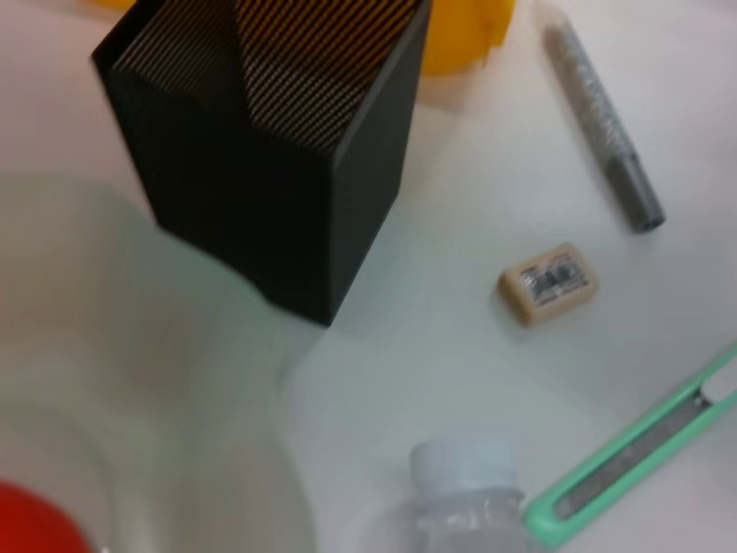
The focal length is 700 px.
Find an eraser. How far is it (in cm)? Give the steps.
Location: (548, 282)
Endpoints: (507, 303), (590, 266)
Size in the image = √((590 − 507)² + (303 − 266)²) = 91 px
Real size ≈ 3.5 cm
Depth = focal length × real size ÷ size in the image = 700 × 3.5 ÷ 91 = 26.9 cm
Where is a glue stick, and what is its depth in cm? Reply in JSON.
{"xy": [601, 121], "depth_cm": 31.0}
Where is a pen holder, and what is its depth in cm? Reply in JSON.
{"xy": [265, 150], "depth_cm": 18.5}
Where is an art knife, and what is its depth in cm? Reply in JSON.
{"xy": [633, 449], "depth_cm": 25.0}
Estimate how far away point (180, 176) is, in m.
0.22
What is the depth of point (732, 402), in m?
0.26
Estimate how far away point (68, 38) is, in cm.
33.4
